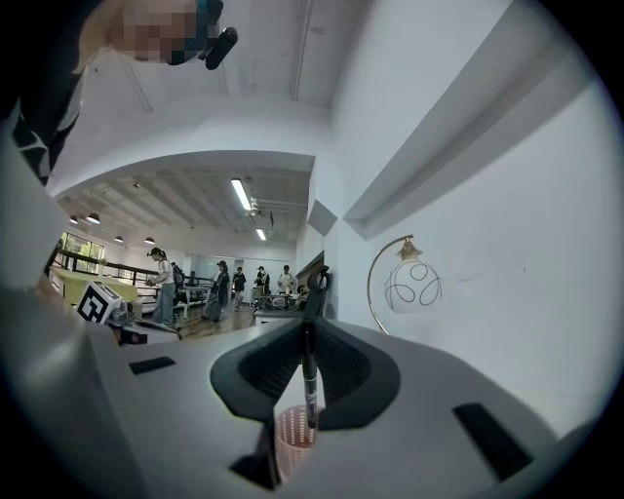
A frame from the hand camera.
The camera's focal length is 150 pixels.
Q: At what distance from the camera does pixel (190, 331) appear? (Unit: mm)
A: I'd estimate 2137 millimetres.
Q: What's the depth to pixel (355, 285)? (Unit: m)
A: It's about 0.853 metres away.
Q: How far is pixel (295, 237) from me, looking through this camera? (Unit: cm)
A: Pixel (295, 237) sits about 499.5 centimetres away.
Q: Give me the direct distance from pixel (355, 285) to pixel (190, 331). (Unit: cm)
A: 324.4 centimetres
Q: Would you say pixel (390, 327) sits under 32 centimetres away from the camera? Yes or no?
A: no
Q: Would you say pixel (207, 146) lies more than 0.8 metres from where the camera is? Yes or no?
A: yes
